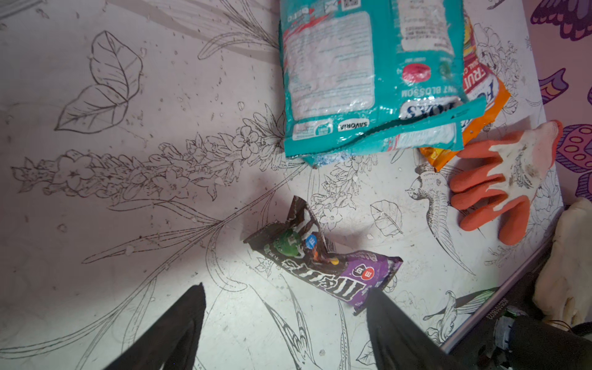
The orange rubber glove located at (x=519, y=157) left of gripper? Format: JSON
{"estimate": false}
Judging by the camera view, is the green packet located at (x=373, y=66) farther away than 300 mm from the gripper's fingertips, straight-line? Format: JSON
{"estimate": false}
To get the orange rubber glove located at (x=519, y=157) over to the green packet located at (x=373, y=66), would it have to move closer to the camera or farther from the camera? Format: JSON
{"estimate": "closer"}
Up or down in the image: which way must the orange rubber glove located at (x=519, y=157) move to reach the green packet located at (x=373, y=66)? Format: JSON
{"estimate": "up"}
